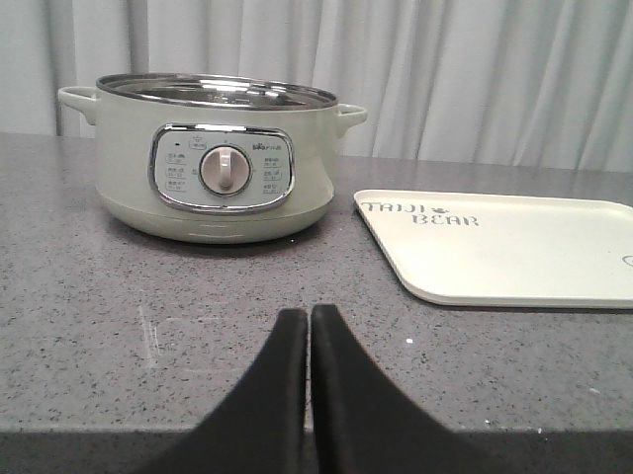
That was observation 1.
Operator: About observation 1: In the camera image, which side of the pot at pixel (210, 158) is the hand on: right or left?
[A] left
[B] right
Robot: [B]
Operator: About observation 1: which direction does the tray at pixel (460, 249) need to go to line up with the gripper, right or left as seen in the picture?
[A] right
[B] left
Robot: [B]
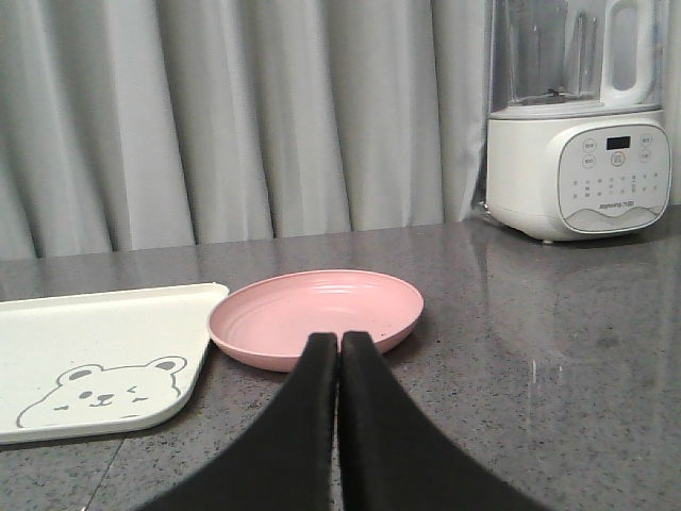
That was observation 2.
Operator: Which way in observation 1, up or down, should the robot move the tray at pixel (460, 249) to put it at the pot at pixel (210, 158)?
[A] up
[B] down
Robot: [A]
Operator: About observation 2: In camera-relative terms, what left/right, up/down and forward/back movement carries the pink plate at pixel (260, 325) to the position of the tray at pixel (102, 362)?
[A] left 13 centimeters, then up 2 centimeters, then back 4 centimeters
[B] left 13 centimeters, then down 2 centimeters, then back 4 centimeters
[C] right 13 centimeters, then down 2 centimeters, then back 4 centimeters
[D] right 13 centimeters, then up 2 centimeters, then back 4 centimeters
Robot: [B]
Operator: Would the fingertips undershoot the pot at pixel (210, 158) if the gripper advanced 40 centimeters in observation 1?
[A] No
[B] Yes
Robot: [A]
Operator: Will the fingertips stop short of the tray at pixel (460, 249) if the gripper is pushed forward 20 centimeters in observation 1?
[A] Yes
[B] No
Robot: [A]
